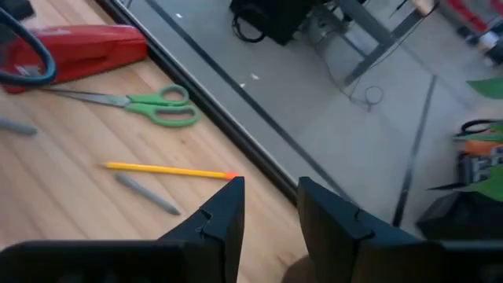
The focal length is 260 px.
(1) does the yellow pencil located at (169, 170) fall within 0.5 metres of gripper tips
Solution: Yes
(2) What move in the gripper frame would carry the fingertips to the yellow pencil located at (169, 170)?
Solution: 0.116 metres left, 0.095 metres down, 0.203 metres forward
